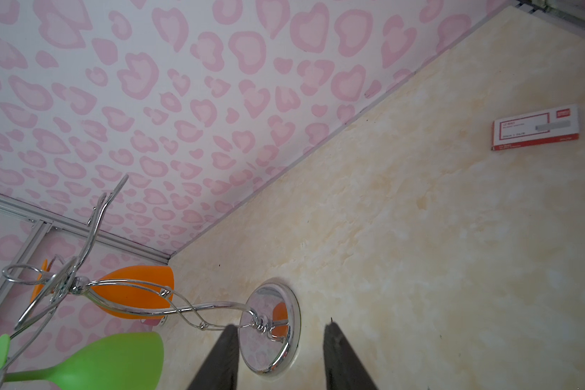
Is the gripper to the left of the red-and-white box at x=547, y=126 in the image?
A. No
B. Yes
B.
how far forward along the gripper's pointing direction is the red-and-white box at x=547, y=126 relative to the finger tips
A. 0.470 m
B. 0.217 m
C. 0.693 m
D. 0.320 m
B.
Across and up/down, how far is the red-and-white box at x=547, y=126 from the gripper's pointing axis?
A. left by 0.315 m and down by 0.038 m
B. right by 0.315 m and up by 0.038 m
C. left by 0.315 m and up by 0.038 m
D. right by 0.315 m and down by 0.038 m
B.
